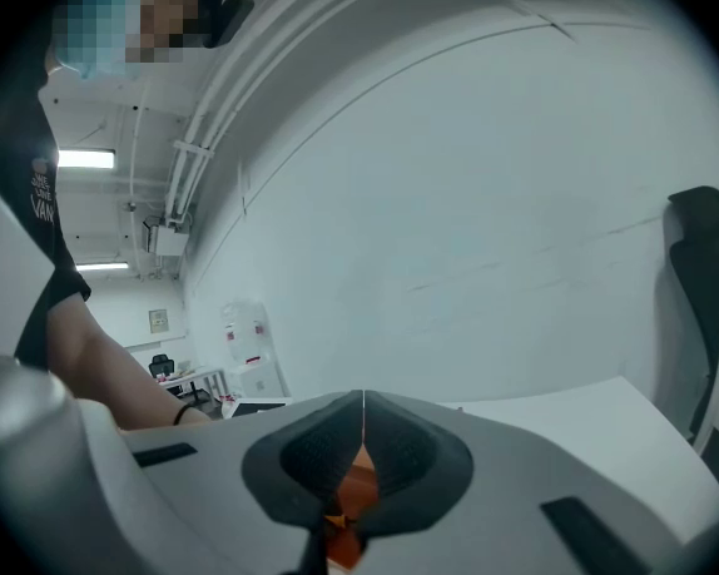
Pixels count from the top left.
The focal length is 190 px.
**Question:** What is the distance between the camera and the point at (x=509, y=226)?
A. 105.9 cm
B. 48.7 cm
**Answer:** B

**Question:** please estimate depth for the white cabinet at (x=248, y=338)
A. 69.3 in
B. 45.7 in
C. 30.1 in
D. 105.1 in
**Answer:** B

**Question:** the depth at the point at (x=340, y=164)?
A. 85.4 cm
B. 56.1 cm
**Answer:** A

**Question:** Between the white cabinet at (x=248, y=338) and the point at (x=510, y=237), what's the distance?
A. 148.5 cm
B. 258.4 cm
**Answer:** A

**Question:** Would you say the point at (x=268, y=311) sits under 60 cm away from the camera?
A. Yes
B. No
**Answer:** B

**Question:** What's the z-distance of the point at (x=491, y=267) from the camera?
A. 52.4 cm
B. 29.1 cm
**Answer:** A

